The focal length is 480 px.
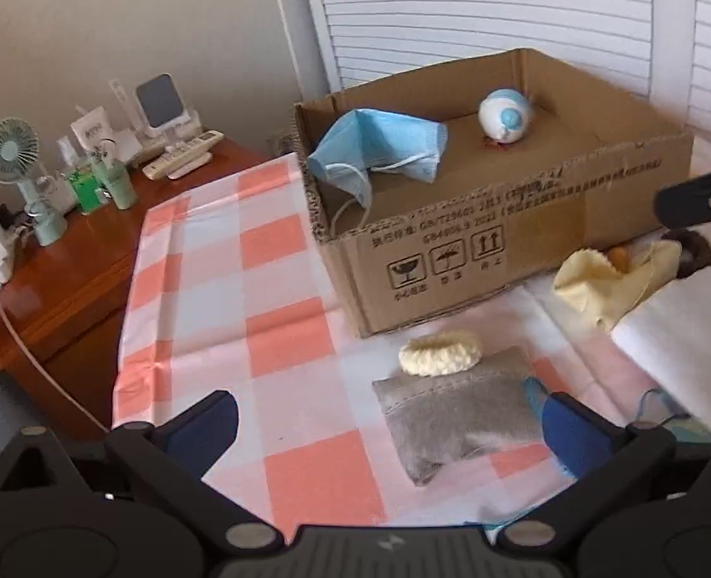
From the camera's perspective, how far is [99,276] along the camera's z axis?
53.7 cm

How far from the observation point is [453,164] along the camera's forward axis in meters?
0.392

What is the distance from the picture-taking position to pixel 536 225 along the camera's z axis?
260 millimetres

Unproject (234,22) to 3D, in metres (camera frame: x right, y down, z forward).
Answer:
(-0.267, -0.561, 0.875)

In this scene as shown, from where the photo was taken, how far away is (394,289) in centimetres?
26.6

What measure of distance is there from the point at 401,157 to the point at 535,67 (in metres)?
0.196

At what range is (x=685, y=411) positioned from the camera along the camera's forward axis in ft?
0.614

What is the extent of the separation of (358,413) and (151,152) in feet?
2.301

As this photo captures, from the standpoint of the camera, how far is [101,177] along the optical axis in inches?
24.28

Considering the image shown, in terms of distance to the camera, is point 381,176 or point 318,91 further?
point 318,91

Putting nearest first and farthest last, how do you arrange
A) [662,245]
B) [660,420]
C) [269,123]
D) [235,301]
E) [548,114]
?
[660,420] → [662,245] → [235,301] → [548,114] → [269,123]

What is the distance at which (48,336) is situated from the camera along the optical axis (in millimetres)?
512

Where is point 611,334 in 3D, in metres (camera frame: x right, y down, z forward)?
(0.140, 0.026, 0.234)

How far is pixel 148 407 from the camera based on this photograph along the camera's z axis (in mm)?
283

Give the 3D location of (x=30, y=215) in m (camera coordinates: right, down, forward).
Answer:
(-0.525, -0.114, 0.630)

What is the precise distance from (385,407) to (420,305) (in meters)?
0.068

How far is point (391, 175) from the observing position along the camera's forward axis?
15.37 inches

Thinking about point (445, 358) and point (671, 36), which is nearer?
point (445, 358)

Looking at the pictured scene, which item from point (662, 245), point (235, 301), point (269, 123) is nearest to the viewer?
point (662, 245)

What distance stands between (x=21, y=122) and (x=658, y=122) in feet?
2.636

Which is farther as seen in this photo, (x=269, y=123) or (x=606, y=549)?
(x=269, y=123)

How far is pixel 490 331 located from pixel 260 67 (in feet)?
2.991

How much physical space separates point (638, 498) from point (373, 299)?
0.204 meters
